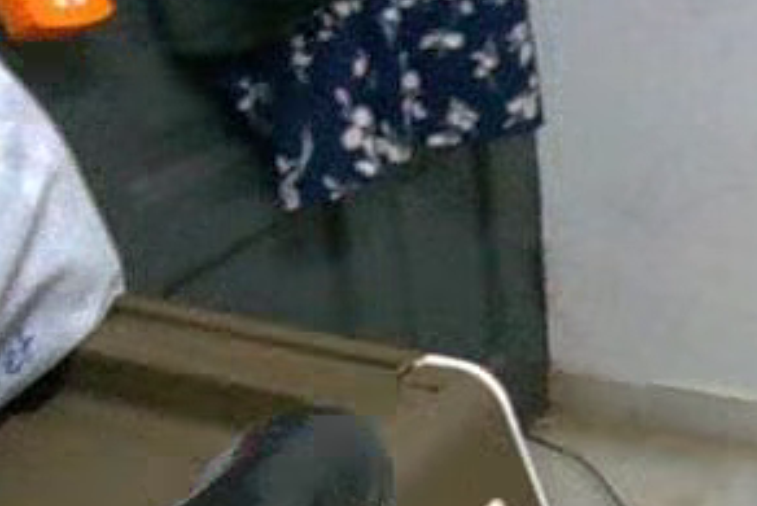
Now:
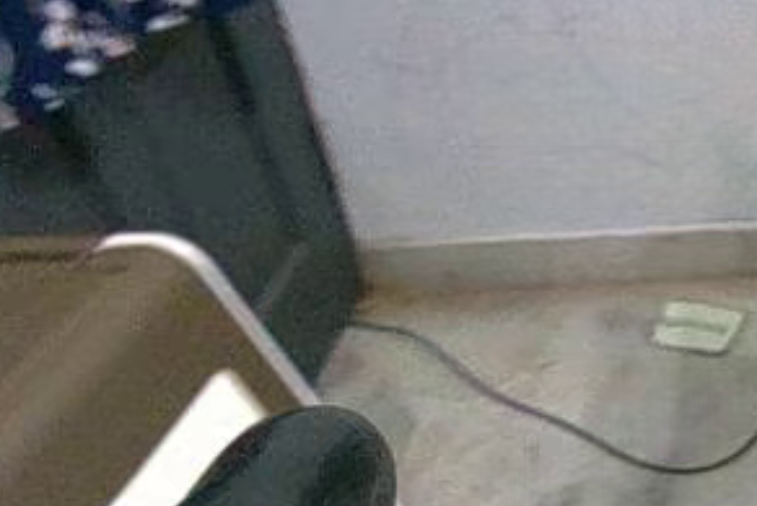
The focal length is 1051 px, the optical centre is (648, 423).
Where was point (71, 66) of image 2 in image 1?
[358, 165]
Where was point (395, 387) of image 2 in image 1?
out of view
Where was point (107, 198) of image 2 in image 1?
[353, 282]
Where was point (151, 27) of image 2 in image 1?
[430, 142]
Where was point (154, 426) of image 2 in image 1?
out of view
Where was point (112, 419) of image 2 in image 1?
out of view
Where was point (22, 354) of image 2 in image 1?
hidden
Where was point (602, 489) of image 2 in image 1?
out of view
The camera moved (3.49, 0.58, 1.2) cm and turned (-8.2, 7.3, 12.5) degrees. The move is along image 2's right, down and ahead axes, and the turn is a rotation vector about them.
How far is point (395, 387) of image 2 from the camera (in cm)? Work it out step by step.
Match in image 1: out of view, so can't triangulate
Estimated depth ≈ 133.1 cm
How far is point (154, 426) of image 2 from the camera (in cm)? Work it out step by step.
Match in image 1: out of view, so can't triangulate
Estimated depth ≈ 25.6 cm
